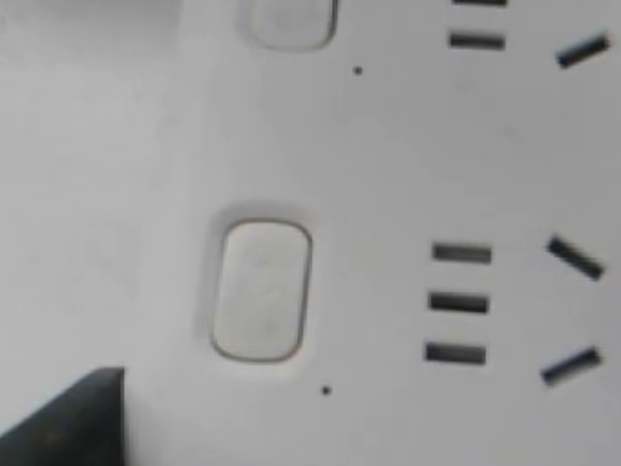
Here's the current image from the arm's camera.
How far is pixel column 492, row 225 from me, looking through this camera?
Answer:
Roughly 107 mm.
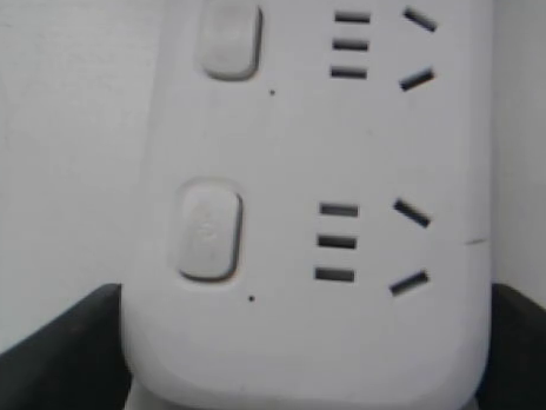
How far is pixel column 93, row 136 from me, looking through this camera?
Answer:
Roughly 151 mm.
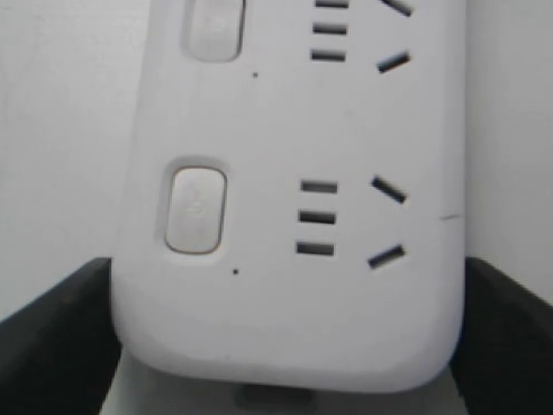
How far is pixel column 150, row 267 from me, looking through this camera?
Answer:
Roughly 106 mm.
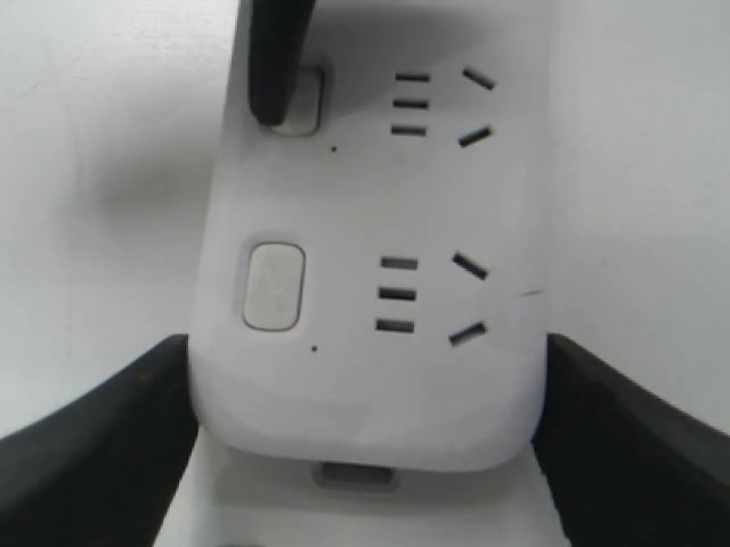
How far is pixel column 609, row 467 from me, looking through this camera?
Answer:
Roughly 91 mm.
